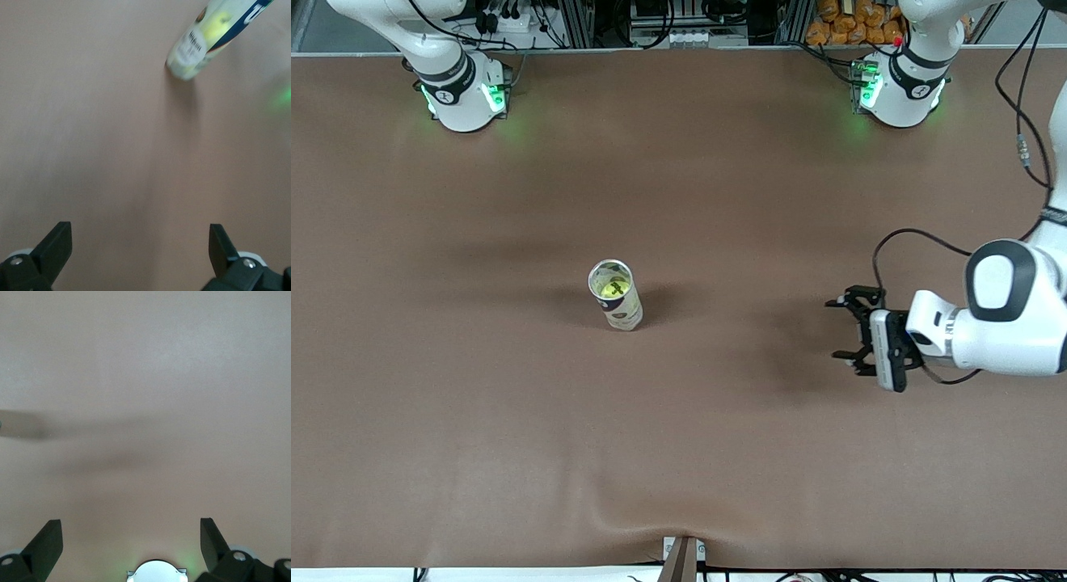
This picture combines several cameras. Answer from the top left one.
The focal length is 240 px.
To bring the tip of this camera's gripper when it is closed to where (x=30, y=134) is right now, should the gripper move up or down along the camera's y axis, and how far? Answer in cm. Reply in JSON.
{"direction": "up", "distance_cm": 7.9}

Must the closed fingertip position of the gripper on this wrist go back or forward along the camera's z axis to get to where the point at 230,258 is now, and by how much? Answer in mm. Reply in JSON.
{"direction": "back", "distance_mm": 53}

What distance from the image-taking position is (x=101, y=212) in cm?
31.3

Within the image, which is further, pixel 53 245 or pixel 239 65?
pixel 239 65

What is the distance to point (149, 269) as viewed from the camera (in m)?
0.314

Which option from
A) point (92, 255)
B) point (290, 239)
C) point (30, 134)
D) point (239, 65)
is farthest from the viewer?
point (239, 65)

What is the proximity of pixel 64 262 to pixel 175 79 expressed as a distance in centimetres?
41.8

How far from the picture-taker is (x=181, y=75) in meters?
0.485

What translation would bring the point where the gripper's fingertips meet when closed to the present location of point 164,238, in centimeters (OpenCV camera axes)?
(3.0, 7.2, 17.6)

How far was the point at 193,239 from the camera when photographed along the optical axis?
1.188ft

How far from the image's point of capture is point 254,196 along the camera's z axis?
1.531ft

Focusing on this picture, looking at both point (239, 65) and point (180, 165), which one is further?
point (239, 65)

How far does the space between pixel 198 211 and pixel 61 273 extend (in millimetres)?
222

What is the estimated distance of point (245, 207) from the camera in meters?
0.442

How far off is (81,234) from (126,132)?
166 millimetres

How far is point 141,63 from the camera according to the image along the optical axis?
1.497 ft

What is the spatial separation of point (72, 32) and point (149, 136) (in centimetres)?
21.9

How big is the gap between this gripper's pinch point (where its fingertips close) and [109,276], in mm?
163

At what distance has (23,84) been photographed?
33.0 cm

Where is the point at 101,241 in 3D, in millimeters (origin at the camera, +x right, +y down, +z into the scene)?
(-56, 122, 299)

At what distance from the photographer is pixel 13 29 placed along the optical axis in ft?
1.165

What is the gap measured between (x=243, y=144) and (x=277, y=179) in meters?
0.117

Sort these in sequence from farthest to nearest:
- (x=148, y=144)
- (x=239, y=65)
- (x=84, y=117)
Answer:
1. (x=239, y=65)
2. (x=148, y=144)
3. (x=84, y=117)

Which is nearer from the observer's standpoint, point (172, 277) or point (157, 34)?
point (172, 277)

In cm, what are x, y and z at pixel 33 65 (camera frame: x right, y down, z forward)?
(-16.2, -11.7, 34.8)

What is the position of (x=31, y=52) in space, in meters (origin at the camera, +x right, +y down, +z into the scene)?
(-0.168, -0.138, 0.355)

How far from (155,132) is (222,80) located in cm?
27.1
